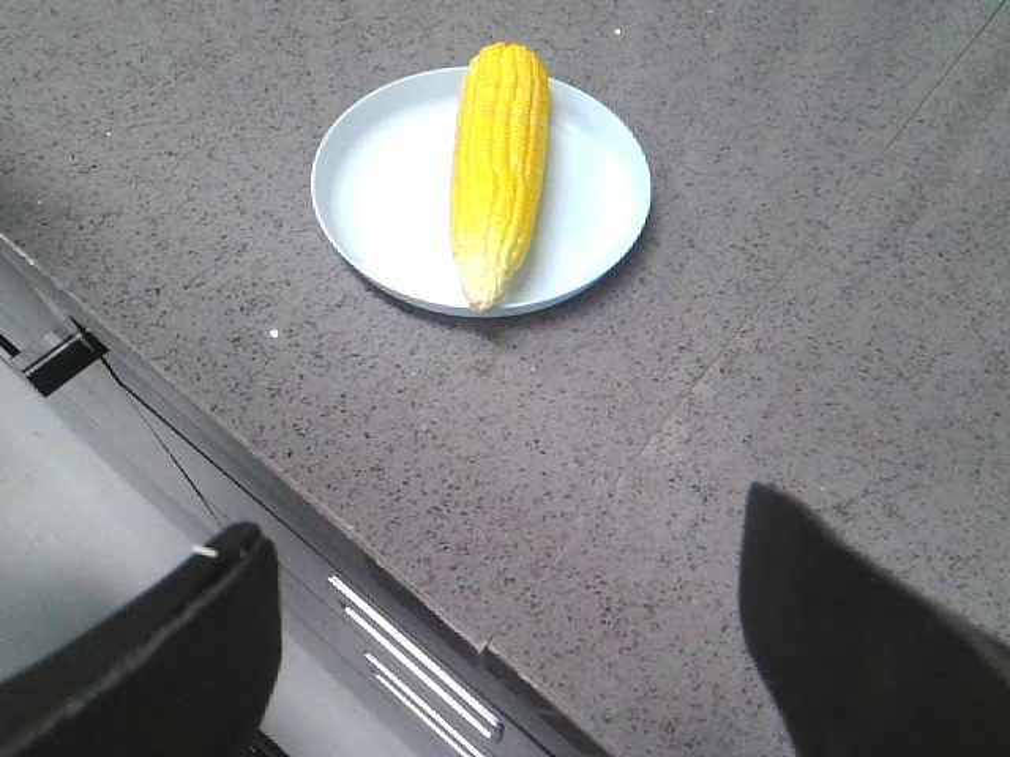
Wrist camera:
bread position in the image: Not in the image
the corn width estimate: 0.049 m
